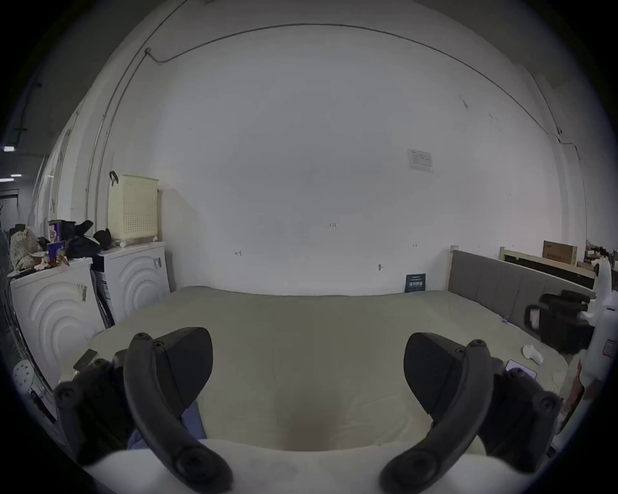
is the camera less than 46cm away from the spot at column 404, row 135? nope
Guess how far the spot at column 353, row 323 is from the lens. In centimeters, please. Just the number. 79.8
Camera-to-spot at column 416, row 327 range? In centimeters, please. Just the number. 70.5
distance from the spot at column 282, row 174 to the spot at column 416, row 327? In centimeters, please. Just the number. 117.0
